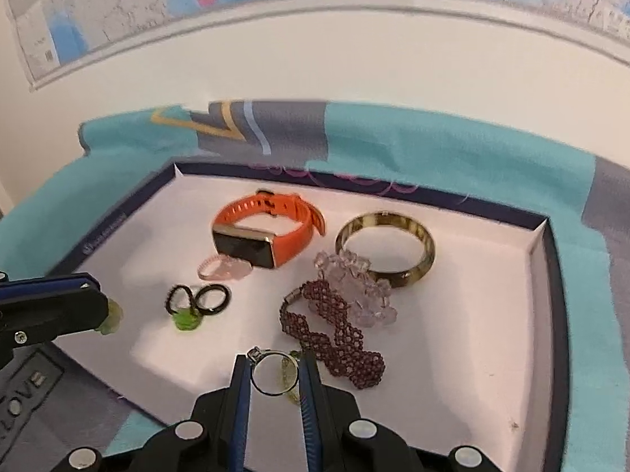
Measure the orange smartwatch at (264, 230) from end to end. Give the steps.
Actual span ≈ 6.9 cm
Endpoints: (217, 251), (316, 208)
Span in pixels = √((316 − 217)² + (251 − 208)²) = 108 px
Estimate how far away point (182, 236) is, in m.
0.253
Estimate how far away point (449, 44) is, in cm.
20.7
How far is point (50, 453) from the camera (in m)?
0.146
